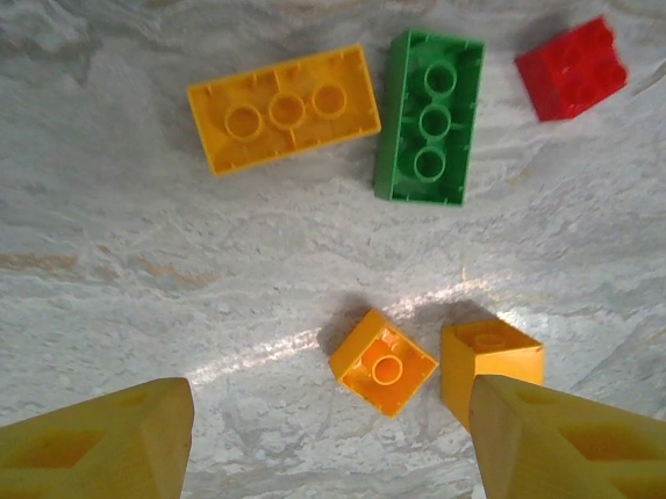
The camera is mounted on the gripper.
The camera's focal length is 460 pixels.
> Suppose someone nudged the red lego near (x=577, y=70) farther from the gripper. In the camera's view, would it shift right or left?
right
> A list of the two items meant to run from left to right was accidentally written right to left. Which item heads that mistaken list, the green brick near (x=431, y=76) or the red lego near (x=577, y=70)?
the red lego
